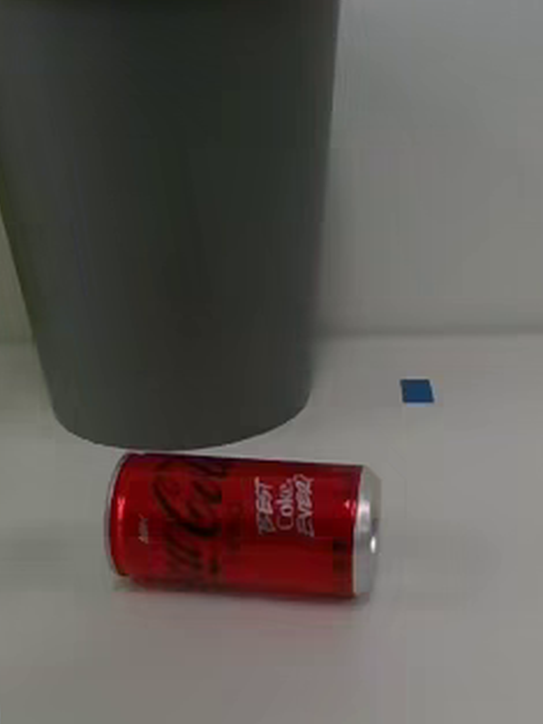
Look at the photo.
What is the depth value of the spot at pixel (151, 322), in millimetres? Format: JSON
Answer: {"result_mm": 472}
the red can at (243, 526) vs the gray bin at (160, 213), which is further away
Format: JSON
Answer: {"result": "gray bin"}
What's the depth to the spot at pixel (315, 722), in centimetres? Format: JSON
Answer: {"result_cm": 29.9}
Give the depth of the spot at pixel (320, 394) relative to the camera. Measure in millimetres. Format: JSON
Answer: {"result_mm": 571}
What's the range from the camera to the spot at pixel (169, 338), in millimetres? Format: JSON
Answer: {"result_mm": 476}
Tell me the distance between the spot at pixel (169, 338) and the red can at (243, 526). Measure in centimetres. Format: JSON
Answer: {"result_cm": 15.4}
